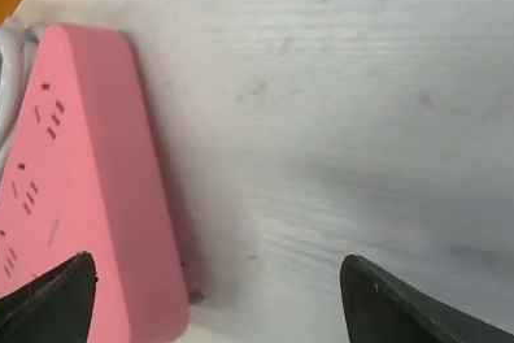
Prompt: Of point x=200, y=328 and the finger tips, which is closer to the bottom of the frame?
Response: Point x=200, y=328.

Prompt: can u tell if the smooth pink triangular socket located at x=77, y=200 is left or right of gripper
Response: Left.

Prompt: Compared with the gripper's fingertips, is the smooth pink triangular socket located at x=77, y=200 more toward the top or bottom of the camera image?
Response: Top.

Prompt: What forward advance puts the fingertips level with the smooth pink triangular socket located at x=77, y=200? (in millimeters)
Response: 49mm.

